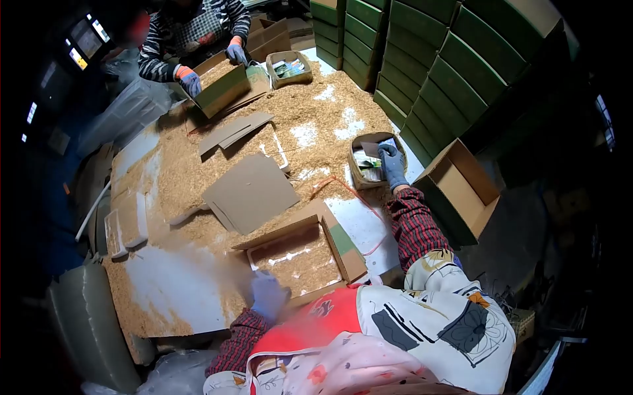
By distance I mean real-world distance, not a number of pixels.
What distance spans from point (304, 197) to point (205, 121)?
630mm

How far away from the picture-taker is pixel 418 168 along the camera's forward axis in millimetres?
723

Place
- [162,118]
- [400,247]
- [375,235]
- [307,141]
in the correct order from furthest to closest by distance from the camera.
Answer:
[162,118] > [307,141] > [375,235] > [400,247]

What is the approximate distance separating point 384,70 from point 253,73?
64.9cm

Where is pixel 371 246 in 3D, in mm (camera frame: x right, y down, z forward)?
(204, 170, 664)

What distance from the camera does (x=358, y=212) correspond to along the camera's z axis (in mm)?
708

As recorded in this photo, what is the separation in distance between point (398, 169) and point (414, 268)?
0.27m

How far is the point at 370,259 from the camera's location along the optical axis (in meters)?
0.66

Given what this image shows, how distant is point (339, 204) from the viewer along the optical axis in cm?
71.8

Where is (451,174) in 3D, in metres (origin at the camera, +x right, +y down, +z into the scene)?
(0.449, -0.075, 0.536)

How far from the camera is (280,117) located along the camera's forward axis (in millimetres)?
798

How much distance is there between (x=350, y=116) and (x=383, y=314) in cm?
77.8

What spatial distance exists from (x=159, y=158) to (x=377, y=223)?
1107 mm

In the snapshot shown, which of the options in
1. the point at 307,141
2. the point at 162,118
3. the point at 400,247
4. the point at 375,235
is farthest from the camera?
the point at 162,118

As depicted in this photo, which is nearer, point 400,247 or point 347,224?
point 400,247

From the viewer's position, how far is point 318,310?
341 millimetres

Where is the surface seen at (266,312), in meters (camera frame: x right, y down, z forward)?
(-0.104, 0.262, 0.400)

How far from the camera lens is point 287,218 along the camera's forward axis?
691 millimetres

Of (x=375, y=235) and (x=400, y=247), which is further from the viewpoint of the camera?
(x=375, y=235)

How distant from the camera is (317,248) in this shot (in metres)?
0.57

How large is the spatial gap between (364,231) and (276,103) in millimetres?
639

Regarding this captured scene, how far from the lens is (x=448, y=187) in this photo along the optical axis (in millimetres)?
528
